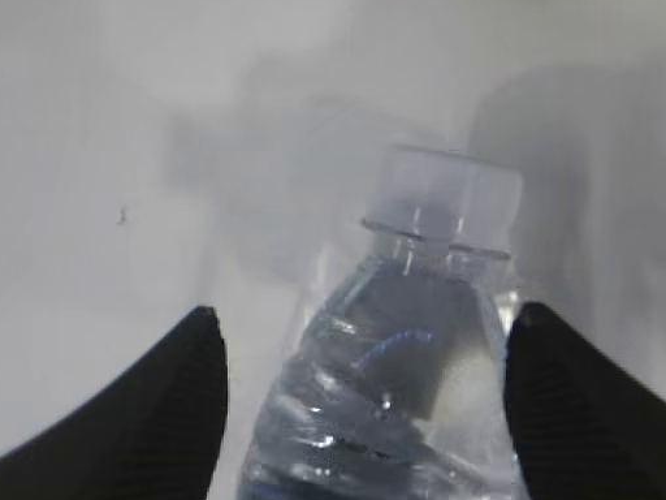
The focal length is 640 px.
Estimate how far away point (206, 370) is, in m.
0.10
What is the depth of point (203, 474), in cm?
10.4
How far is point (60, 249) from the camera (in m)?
0.20
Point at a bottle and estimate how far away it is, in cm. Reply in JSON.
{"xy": [419, 388], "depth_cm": 15.2}
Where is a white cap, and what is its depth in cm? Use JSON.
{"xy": [450, 199], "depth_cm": 16.7}
